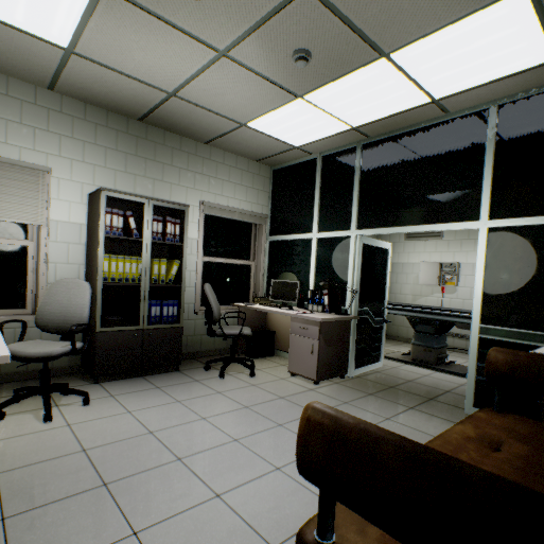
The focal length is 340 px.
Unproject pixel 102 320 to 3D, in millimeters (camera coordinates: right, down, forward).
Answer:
(-2090, 610, 4112)

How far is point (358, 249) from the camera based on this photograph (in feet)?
15.4

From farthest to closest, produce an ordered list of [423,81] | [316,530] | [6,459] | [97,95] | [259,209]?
[259,209] → [97,95] → [423,81] → [6,459] → [316,530]

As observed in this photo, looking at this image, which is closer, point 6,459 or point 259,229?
point 6,459

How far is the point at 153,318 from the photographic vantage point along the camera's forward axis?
14.4ft

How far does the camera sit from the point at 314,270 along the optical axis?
17.4ft

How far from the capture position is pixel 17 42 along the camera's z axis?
310 centimetres

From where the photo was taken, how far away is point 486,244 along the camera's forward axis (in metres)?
3.60

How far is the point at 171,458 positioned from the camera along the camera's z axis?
2.35 metres

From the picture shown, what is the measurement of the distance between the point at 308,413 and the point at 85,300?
308 centimetres

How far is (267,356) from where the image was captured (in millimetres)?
5610

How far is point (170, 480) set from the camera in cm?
209

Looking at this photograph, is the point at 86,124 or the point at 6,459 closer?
the point at 6,459

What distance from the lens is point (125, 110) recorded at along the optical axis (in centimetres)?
429

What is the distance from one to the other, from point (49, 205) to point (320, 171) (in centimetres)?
368

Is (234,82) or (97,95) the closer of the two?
(234,82)

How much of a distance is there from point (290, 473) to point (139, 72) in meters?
3.85

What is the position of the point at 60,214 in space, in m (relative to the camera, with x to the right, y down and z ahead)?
(-2.49, -0.66, 4.00)

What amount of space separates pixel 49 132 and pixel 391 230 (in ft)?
13.9

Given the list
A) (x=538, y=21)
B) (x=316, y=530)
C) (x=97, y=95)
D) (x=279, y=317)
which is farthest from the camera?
(x=279, y=317)

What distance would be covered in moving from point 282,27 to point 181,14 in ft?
2.53

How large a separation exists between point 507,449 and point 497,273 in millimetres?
2287

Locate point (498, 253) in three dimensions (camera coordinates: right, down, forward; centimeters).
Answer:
(231, -17, 352)
